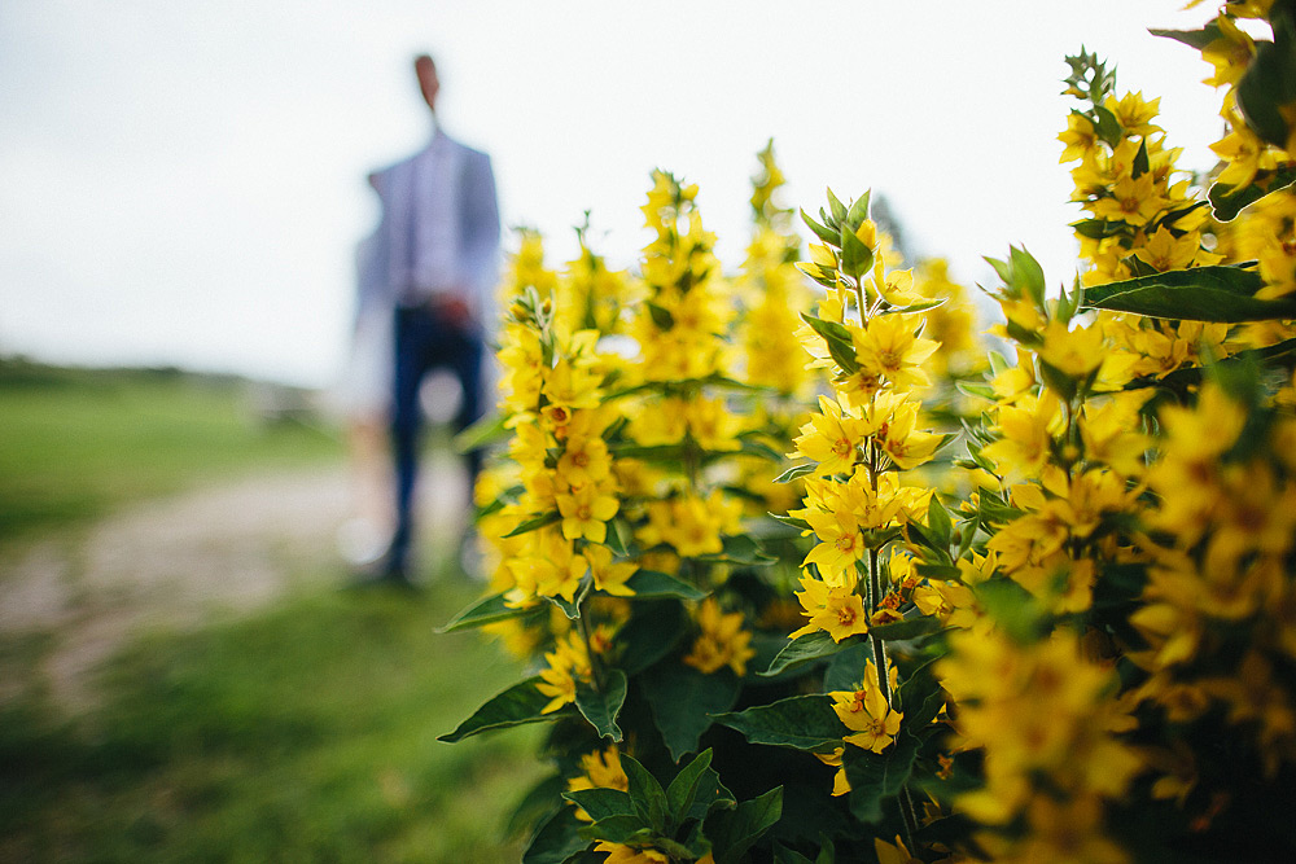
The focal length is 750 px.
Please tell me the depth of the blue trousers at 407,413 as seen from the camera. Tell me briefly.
That's 2.56 metres.
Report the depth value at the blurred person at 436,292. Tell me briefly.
Estimated at 2.40 metres.
